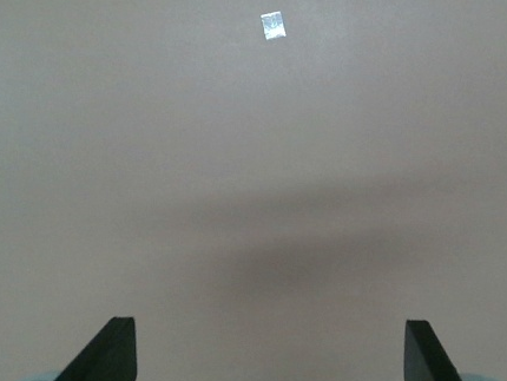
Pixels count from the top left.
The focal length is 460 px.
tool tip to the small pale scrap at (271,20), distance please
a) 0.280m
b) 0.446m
b)
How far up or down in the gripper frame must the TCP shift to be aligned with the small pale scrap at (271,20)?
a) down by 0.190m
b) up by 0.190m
b)
